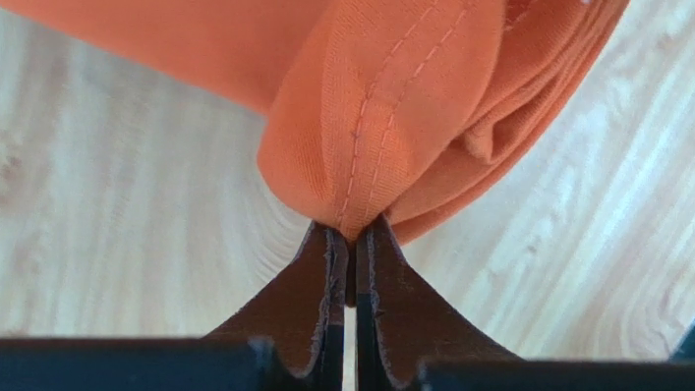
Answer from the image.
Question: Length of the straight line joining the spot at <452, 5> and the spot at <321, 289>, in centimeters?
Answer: 6.5

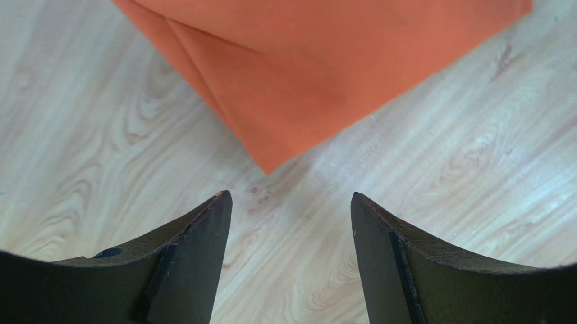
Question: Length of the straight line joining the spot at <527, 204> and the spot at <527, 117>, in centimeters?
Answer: 7.7

